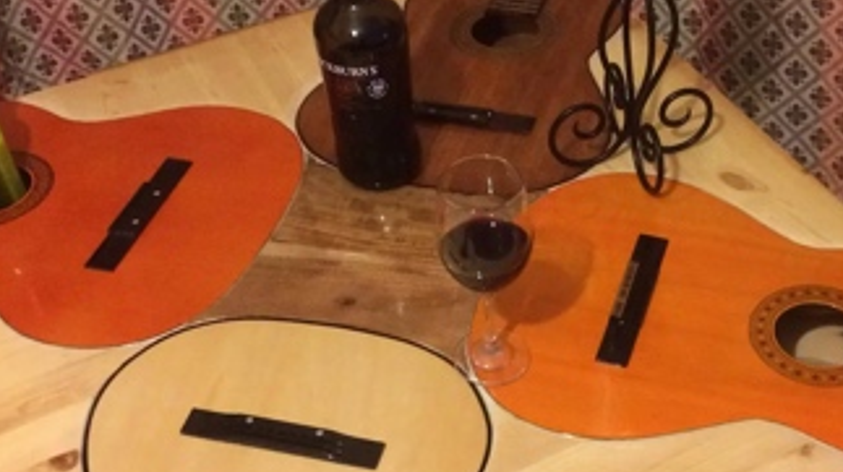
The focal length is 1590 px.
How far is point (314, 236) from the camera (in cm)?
148.0
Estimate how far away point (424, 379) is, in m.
1.363
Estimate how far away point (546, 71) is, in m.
1.642
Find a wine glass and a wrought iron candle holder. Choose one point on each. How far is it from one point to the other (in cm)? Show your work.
Wine glass: pixel (486, 256), depth ≈ 136.9 cm
Wrought iron candle holder: pixel (630, 71), depth ≈ 147.6 cm
Difference in the image plane ≈ 22.1 cm
Depth difference = 147.6 − 136.9 = 10.7 cm
Total distance = √(difference in the image plane² + depth difference²) = √(22.1² + 10.7²) = 24.6 cm
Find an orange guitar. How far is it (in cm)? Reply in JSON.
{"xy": [739, 327], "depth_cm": 140.1}
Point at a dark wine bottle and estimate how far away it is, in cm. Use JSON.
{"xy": [364, 58], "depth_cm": 140.1}
